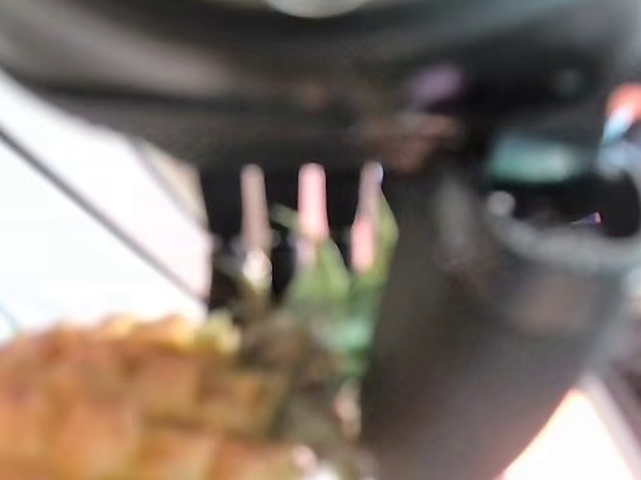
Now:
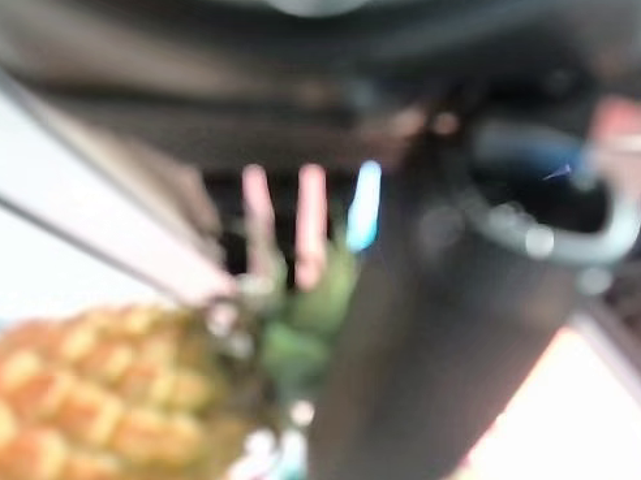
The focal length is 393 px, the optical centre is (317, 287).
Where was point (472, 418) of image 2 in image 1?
on the gripper
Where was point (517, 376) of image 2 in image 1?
on the gripper
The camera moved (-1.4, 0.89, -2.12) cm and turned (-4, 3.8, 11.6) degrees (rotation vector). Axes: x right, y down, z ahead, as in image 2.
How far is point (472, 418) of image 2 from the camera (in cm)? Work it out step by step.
In image 1: it moves with the camera, so can't triangulate
Estimated depth ≈ 6.6 cm
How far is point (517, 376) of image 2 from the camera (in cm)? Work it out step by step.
In image 1: it moves with the camera, so can't triangulate
Estimated depth ≈ 6.0 cm
